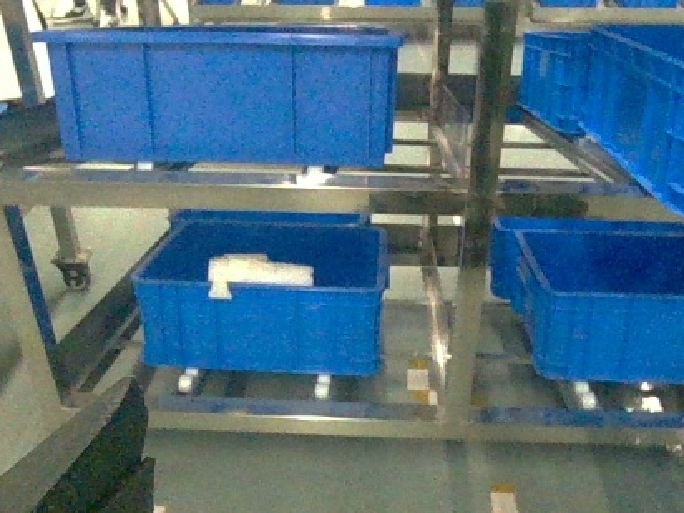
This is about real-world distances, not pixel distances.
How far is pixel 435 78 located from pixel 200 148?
75.5cm

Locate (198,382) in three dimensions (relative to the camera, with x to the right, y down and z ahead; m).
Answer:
(-0.249, 0.219, 1.187)

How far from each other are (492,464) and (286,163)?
0.781 meters

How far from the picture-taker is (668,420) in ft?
3.489

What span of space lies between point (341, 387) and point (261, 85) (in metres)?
0.753

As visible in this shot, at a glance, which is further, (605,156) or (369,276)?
(369,276)

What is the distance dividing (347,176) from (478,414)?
45.9 cm

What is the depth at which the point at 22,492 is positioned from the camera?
0.076 meters

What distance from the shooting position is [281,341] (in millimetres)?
1150

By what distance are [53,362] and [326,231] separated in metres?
0.557

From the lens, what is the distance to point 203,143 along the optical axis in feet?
2.964

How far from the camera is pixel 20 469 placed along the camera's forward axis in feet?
0.263

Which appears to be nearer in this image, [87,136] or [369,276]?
[87,136]

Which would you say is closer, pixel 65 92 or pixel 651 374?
pixel 65 92

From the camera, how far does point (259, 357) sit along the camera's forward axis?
1.167 meters

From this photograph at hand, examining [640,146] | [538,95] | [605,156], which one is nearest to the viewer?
[640,146]

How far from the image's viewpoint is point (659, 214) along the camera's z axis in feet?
2.747

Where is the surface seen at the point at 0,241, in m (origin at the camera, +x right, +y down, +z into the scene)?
(-0.468, -0.021, 0.939)

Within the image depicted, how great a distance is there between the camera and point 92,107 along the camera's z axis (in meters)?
0.895

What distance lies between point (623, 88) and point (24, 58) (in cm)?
125.0

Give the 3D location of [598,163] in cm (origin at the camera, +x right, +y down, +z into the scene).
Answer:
(39.5, -14.4, 101.6)

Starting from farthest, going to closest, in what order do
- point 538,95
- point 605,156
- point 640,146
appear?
point 538,95 > point 605,156 > point 640,146

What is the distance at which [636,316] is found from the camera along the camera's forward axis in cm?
109.0
